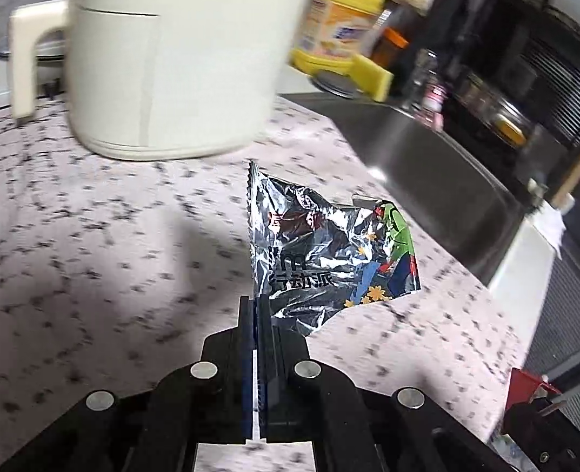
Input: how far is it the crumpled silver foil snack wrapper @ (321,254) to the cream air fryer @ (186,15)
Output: 0.176 metres
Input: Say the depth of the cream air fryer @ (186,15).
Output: 0.178 metres
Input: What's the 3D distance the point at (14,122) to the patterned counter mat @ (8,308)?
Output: 0.224 metres
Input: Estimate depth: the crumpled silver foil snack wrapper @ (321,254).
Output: 0.142 metres
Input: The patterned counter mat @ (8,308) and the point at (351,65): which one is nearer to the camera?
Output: the patterned counter mat @ (8,308)
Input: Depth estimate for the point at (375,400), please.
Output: 0.078 metres
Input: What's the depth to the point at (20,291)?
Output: 0.159 metres
